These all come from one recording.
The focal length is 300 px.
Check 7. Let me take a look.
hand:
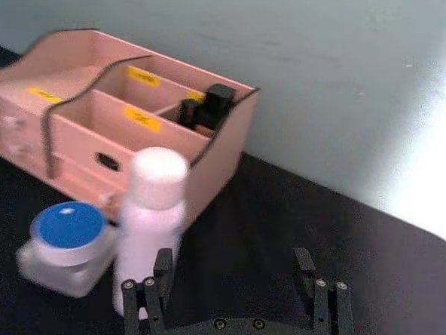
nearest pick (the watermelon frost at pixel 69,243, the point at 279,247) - The watermelon frost at pixel 69,243
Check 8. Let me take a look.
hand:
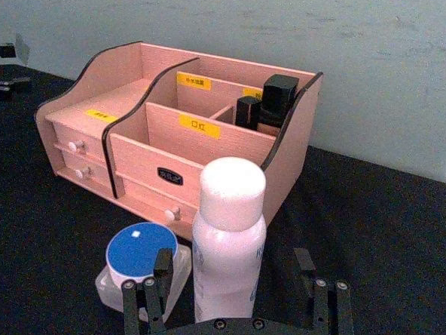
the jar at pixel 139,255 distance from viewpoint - 22 cm
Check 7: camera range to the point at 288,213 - 41 cm
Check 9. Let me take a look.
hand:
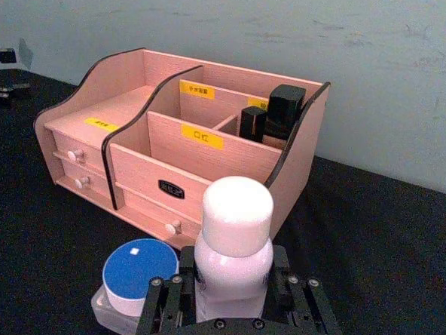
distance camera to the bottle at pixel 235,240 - 14 cm
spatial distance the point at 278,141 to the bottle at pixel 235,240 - 16 cm
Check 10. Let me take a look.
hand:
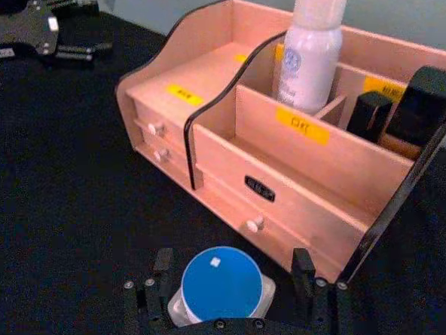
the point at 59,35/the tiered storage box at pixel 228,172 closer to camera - The tiered storage box at pixel 228,172
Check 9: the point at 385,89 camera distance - 39 cm
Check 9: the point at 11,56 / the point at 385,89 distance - 50 cm
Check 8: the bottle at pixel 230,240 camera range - 16 cm
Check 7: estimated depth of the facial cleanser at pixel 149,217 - 18 cm
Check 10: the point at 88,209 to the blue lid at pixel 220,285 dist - 19 cm
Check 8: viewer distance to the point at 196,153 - 33 cm
